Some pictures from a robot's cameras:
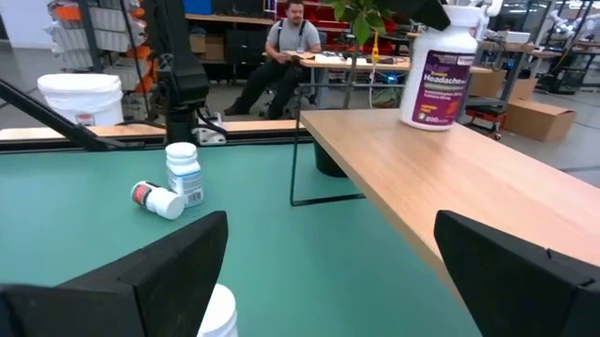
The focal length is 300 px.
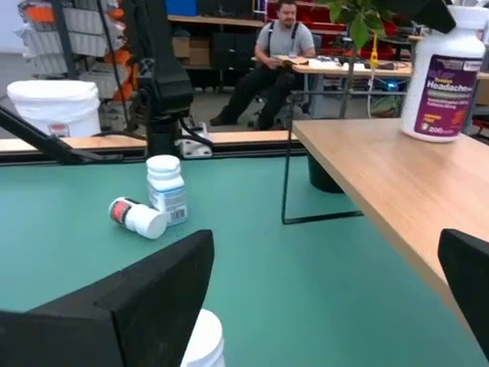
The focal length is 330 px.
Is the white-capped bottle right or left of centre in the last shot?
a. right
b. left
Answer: b
